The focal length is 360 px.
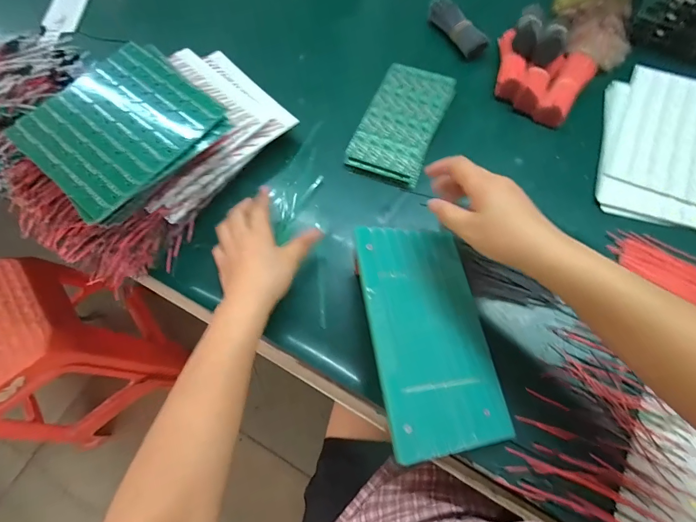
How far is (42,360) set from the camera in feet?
2.47

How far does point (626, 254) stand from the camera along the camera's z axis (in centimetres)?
45.4

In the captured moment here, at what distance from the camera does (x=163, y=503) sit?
0.27 m

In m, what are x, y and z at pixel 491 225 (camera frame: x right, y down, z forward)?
(0.129, -0.032, 0.325)

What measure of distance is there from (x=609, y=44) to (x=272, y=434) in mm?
1187

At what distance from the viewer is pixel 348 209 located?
1.658ft

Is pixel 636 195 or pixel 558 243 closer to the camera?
pixel 558 243

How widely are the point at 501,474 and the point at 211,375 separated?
12.02 inches

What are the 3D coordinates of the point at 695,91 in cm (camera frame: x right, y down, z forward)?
(51.1, -24.9, 53.4)

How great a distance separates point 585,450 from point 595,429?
2.9 centimetres

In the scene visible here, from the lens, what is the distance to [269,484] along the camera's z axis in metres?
1.06

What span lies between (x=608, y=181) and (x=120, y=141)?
0.63 meters

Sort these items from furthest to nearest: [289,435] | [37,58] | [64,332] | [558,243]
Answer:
[289,435] → [64,332] → [37,58] → [558,243]

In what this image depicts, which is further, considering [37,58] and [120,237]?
[37,58]

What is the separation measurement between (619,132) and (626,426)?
39.6 cm

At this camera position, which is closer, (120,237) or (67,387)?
(120,237)

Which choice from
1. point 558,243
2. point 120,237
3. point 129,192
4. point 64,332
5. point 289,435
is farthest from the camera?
point 289,435

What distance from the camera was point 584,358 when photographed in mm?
406

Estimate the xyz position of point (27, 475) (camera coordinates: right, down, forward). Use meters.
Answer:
(-1.056, 0.707, 1.198)

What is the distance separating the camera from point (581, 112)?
0.53m

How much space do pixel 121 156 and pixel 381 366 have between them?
0.38 metres

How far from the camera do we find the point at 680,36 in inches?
21.38

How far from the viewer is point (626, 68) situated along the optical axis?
1.807ft
